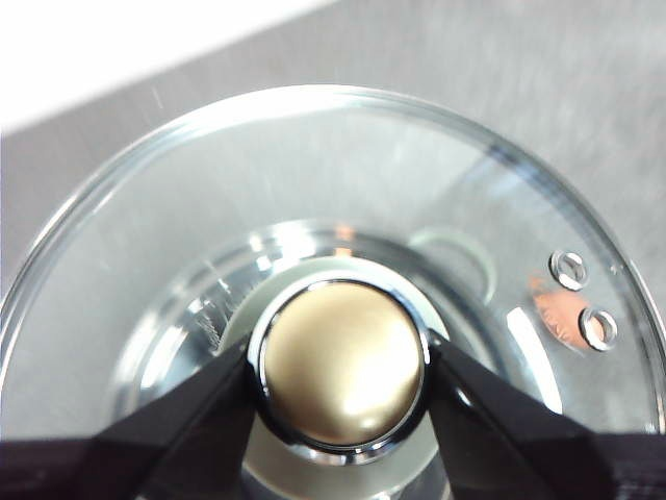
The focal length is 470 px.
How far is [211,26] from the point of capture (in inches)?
23.88

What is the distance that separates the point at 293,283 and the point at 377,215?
0.401 meters

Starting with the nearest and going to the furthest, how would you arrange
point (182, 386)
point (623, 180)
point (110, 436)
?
point (110, 436) → point (182, 386) → point (623, 180)

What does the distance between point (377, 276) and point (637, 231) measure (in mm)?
482

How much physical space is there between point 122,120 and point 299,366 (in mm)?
528

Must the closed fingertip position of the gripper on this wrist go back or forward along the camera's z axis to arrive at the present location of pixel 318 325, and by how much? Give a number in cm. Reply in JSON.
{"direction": "back", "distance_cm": 2.8}

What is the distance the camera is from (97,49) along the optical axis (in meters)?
0.533

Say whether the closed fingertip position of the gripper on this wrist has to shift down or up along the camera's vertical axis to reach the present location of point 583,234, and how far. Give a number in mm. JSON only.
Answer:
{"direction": "up", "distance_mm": 35}

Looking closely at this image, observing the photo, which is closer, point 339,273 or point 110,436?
point 110,436

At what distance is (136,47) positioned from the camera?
56.2cm

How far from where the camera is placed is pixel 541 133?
21.93 inches

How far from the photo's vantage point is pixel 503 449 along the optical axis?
8.0cm

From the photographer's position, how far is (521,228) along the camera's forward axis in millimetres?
468

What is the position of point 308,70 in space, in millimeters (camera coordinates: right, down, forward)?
(-41, -227, 597)

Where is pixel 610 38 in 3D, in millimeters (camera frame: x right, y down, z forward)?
(371, -293, 652)

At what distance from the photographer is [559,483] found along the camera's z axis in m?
0.064

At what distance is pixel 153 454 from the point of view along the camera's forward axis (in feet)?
0.235

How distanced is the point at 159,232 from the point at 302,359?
398 millimetres

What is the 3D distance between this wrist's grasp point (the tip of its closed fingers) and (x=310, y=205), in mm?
385

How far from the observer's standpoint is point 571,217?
0.250m

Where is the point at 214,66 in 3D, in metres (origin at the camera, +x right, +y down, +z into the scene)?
(-0.157, -0.230, 0.590)

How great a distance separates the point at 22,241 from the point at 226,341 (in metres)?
0.434

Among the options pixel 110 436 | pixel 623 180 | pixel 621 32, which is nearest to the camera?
pixel 110 436

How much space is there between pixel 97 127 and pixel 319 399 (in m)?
0.538

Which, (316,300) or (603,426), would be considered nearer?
(316,300)

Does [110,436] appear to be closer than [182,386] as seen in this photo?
Yes

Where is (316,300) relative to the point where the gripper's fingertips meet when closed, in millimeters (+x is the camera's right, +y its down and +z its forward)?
(-5, -15, -24)
